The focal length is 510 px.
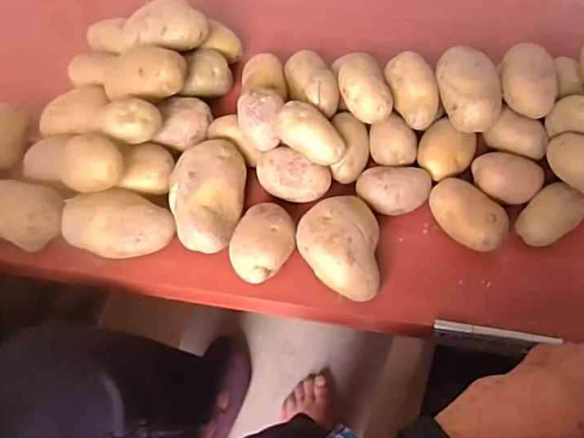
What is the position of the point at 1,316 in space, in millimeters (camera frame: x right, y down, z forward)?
(-403, 132, 808)

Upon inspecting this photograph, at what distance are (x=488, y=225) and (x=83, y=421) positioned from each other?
344mm

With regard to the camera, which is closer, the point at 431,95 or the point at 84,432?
the point at 84,432

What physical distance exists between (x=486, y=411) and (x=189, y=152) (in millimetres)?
323

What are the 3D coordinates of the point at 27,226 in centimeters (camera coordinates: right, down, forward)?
(-21.9, 0.3, 47.2)

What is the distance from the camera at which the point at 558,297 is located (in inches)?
16.70

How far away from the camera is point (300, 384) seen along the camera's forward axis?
81.6cm

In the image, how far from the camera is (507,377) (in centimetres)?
31.5

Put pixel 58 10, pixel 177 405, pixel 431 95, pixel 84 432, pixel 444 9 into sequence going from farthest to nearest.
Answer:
pixel 58 10 → pixel 444 9 → pixel 177 405 → pixel 431 95 → pixel 84 432

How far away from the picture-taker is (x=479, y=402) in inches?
12.00

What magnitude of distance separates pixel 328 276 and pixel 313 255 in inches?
0.82

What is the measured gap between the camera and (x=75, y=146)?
18.17 inches

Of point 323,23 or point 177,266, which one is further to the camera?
point 323,23

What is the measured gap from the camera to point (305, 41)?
0.61 metres

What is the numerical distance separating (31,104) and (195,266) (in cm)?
31.3

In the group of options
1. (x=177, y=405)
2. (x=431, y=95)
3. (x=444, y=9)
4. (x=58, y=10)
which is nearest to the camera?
(x=431, y=95)

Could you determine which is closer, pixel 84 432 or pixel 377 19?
pixel 84 432

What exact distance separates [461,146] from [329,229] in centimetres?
15.9

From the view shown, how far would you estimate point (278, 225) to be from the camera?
44.9 centimetres

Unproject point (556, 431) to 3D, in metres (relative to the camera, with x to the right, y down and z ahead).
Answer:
(0.153, 0.121, 0.286)

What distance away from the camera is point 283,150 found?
482 mm

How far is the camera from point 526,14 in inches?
23.25

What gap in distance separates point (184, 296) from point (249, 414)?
15.12 inches
